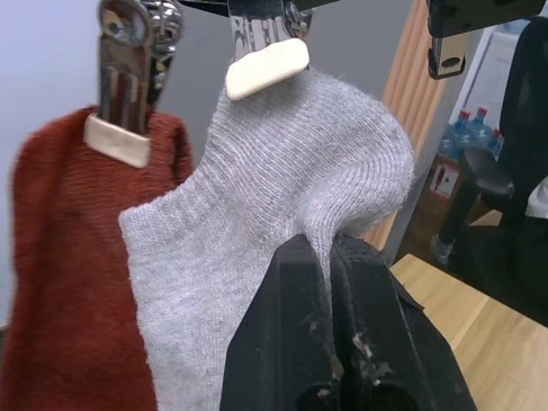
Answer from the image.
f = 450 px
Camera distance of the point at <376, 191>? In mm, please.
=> 101
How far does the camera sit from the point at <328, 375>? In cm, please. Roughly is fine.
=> 6
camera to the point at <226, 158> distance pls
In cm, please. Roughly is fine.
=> 12
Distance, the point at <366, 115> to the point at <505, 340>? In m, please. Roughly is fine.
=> 0.37
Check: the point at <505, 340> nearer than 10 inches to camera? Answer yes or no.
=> no
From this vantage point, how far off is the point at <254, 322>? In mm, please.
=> 72
